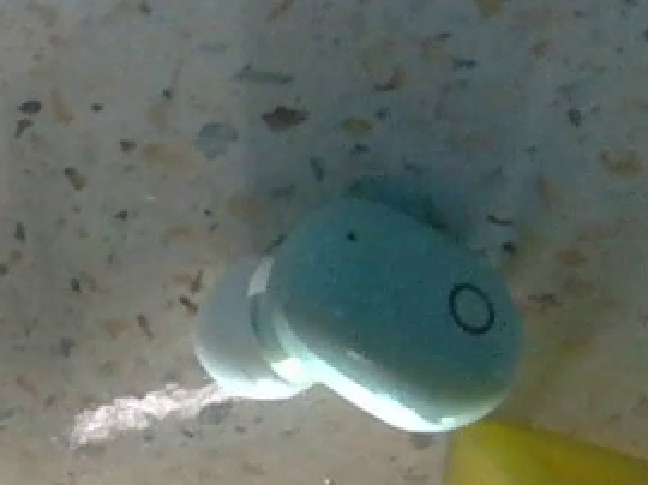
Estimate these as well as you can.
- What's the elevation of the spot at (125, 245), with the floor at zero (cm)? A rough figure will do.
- About 0 centimetres
